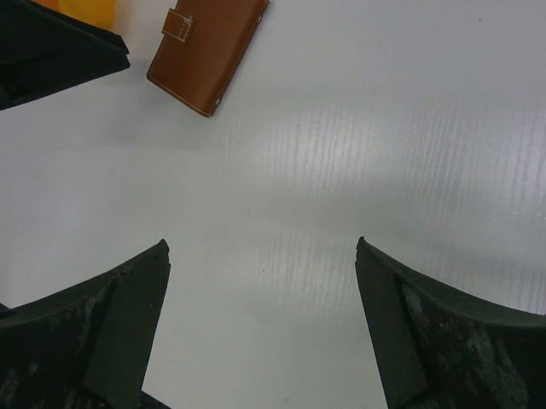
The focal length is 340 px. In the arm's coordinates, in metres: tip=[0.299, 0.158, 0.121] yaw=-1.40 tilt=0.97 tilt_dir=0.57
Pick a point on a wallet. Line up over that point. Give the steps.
Wallet: pixel (207, 34)
Where the gripper would land: (339, 232)
Gap right in the picture ≈ -0.099 m
Gap up in the picture ≈ 0.157 m
Picture right, in the arm's axes = (cos(yaw), sin(yaw)) = (cos(-1.40), sin(-1.40)) = (0.170, -0.985)
Picture up, in the arm's axes = (-sin(yaw), cos(yaw)) = (0.985, 0.170)
Move = gap right × picture right + gap up × picture up = -0.099 × (0.170, -0.985) + 0.157 × (0.985, 0.170) = (0.138, 0.124) m
New position = tip + move = (0.299, 0.158) + (0.138, 0.124) = (0.437, 0.282) m
Length of the move = √(0.138² + 0.124²) = 0.186 m
Lined up to begin with (within 0.02 m)? 0.186 ≥ 0.02, so no
